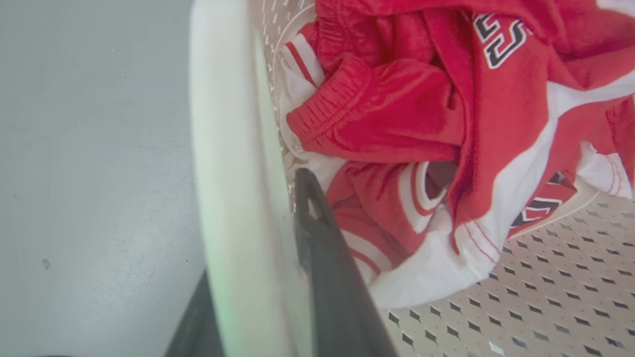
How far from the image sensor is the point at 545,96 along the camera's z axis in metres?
0.143

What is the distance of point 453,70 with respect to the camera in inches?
5.78

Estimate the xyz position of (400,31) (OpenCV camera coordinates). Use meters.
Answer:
(0.039, -0.071, 0.152)

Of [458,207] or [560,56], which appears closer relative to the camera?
[560,56]

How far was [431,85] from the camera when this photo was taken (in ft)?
0.490

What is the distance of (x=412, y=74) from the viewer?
0.149 m

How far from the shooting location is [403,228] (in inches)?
6.54

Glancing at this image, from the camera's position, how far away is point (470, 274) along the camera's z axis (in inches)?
7.10

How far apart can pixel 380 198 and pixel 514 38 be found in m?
0.092

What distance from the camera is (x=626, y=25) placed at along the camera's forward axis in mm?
134

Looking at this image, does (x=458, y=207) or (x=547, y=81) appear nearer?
(x=547, y=81)

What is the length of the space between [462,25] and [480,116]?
0.140 ft

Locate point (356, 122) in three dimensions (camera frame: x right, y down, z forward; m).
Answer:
(0.018, -0.027, 0.155)

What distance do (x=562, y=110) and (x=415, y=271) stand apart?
106 mm

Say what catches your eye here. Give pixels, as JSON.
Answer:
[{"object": "laundry basket", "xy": [227, 130]}]

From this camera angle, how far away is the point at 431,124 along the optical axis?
151mm

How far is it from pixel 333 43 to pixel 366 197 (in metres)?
0.083
